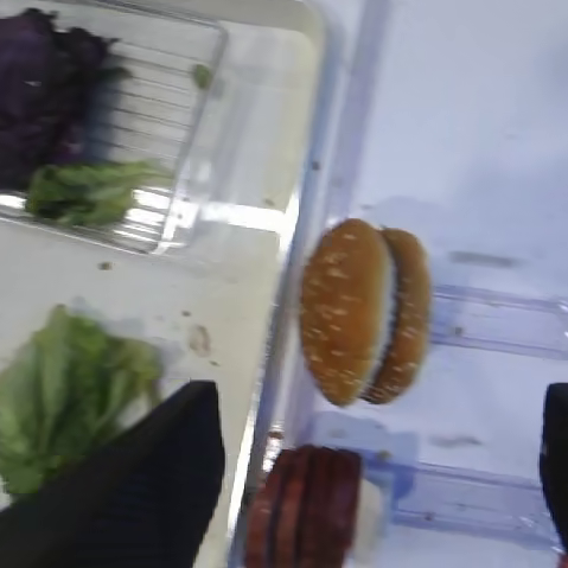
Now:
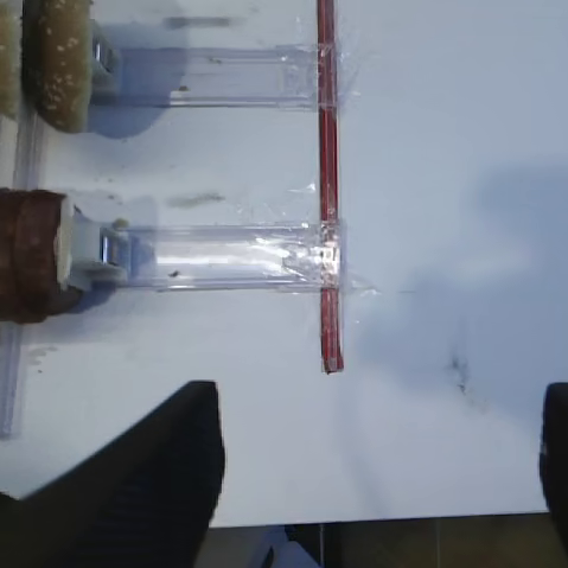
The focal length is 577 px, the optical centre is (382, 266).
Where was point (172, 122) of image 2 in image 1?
[444, 361]
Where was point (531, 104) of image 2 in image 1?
out of view
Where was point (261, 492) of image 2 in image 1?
out of view
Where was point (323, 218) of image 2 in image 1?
out of view
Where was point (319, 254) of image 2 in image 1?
hidden
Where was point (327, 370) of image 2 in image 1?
out of view
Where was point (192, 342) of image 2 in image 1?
out of view
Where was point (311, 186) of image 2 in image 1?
hidden
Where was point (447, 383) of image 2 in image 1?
out of view
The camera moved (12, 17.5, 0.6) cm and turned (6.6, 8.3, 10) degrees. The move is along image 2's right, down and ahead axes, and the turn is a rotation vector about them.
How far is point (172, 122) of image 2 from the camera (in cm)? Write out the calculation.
Match in image 1: (444, 361)
Lens distortion: small
Corrected for the turn = (444, 361) rotated by (-6.6, -8.3, -10) degrees = (383, 424)
Parallax in y = 424 - 122 = 302 px
Pixels from centre = 424 - 266 = 158 px
Depth = (focal length * move down - pixels from centre * move ahead) / parallax = (577 * 17.5 - 158 * 0.6) / 302 = (10097.5 - 94.8) / 302 = 10002.7 / 302 = 33.1 cm
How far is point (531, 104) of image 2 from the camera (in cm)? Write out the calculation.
Match in image 1: out of view, so can't triangulate
Depth by eye ≈ 35.1 cm
